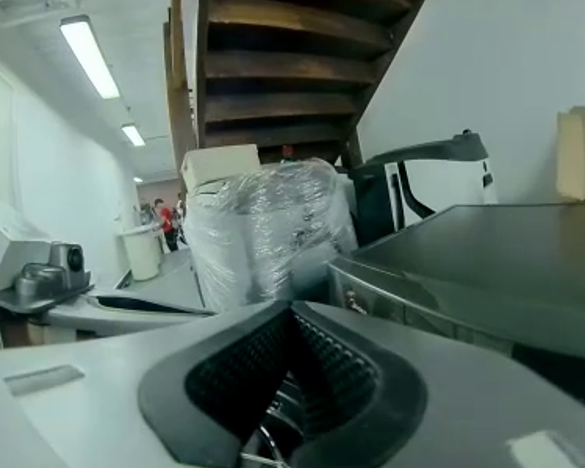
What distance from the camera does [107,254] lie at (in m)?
2.694

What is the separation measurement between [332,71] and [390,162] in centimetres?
71.1

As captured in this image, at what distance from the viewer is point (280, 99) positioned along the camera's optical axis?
1.322 m

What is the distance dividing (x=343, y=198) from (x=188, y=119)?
1.183 metres

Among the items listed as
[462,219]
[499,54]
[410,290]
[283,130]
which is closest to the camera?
[410,290]

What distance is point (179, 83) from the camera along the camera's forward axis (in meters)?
1.272

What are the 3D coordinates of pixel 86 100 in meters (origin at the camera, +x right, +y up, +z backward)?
(-2.678, 1.571, -2.143)

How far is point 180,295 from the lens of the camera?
2599mm

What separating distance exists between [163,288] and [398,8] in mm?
3598

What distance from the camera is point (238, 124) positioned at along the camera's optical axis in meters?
1.339

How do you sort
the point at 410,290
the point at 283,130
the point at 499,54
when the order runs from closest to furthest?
the point at 410,290 < the point at 499,54 < the point at 283,130

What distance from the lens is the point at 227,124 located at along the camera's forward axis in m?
1.296

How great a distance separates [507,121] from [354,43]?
0.932 m

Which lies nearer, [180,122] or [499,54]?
[499,54]

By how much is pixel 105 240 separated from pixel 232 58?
3006 mm

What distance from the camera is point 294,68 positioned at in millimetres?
1100

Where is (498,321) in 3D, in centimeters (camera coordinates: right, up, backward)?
(20.1, -9.6, -19.0)

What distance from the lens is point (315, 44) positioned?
3.385 feet

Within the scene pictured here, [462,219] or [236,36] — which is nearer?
[462,219]

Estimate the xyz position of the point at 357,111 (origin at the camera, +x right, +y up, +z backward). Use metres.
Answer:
(0.496, 0.911, -1.586)

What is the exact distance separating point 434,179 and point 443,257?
26.28 inches

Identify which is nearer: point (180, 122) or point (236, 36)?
point (236, 36)

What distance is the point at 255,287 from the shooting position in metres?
0.710
